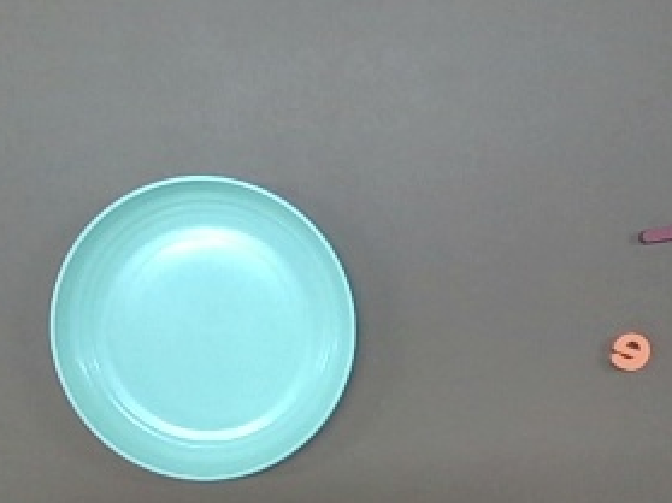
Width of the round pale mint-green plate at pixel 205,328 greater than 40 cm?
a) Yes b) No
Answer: b
